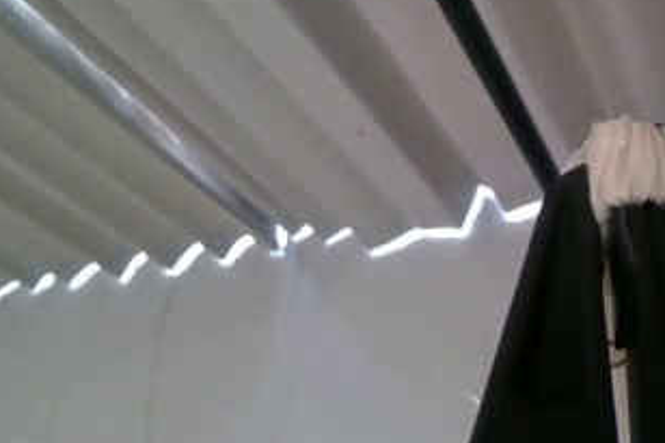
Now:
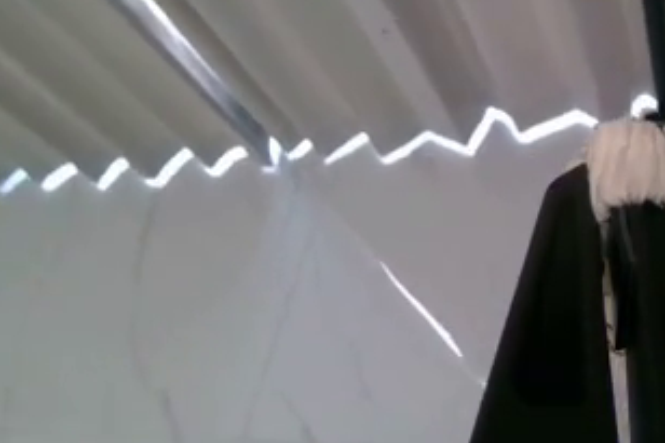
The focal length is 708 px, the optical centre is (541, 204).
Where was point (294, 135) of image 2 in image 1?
[295, 221]
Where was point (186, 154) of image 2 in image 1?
[199, 247]
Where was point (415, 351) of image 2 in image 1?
[412, 441]
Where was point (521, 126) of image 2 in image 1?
[507, 207]
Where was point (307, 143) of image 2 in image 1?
[308, 228]
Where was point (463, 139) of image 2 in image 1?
[456, 223]
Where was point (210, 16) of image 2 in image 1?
[198, 120]
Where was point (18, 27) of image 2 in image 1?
[30, 142]
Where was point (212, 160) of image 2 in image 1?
[223, 251]
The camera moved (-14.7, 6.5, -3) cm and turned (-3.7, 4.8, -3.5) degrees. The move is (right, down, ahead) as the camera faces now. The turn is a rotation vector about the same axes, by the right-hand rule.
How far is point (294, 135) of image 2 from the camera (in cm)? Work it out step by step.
In image 1: (295, 221)
Lens distortion: small
Without the rotation = (295, 221) rotated by (3.7, -4.8, 3.5) degrees = (227, 158)
Parallax in x = 227 - 294 = -67 px
Pixels from centre = 227 - 541 = -314 px
Depth = (focal length * move right - pixels from centre * move ahead) / parallax = (708 * (-14.7) - (-314) * (-3)) / (-67) = (-10407.6 - 942) / (-67) = -11349.6 / (-67) = 169.4 cm
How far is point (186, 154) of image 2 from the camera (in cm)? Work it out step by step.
In image 1: (199, 247)
Lens distortion: small
Without the rotation = (199, 247) rotated by (3.7, -4.8, 3.5) degrees = (122, 178)
Parallax in x = 122 - 186 = -64 px
Pixels from centre = 122 - 541 = -419 px
Depth = (focal length * move right - pixels from centre * move ahead) / parallax = (708 * (-14.7) - (-419) * (-3)) / (-64) = (-10407.6 - 1257) / (-64) = -11664.6 / (-64) = 182.3 cm
